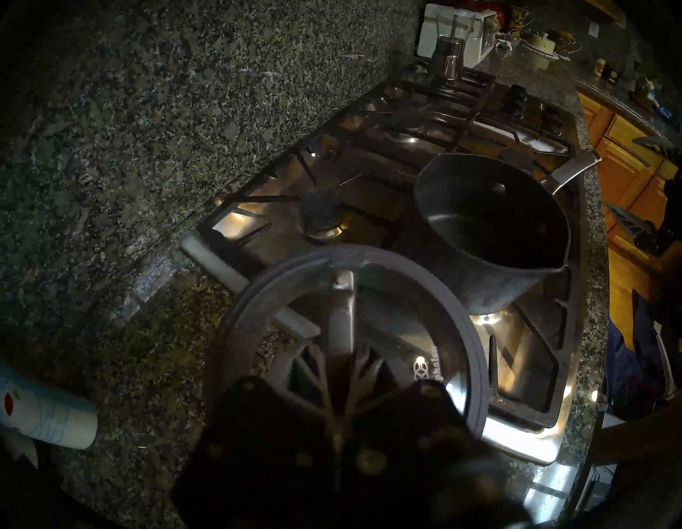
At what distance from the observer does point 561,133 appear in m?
0.527

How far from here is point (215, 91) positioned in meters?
0.332

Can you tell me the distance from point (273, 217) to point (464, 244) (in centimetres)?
25.5

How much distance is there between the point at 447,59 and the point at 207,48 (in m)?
0.591

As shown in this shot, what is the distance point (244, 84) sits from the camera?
1.200ft

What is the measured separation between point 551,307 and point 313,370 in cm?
30.3

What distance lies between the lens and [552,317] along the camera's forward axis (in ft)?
0.848

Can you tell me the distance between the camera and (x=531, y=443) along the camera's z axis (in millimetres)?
210

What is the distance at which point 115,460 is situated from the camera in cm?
20.5

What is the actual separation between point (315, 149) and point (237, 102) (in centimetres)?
14.5

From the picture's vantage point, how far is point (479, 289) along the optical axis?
207mm

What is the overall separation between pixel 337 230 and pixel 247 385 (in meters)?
0.274

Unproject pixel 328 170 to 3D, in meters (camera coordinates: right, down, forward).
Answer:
(-0.019, -0.151, 0.407)

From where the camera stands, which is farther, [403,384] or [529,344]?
[529,344]

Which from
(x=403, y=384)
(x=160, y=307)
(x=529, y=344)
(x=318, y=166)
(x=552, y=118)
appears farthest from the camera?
(x=552, y=118)

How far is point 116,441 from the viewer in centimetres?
21.8

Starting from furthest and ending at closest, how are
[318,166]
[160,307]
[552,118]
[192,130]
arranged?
[552,118], [318,166], [192,130], [160,307]

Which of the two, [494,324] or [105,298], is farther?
[105,298]

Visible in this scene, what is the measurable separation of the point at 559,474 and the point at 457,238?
11.43 inches

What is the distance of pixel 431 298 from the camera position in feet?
0.463

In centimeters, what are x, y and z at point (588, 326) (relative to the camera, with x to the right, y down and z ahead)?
(31.8, 7.8, 27.8)

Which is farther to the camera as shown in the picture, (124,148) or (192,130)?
(192,130)

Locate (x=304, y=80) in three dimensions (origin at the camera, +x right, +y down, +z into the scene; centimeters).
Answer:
(-7.0, -35.9, 46.7)
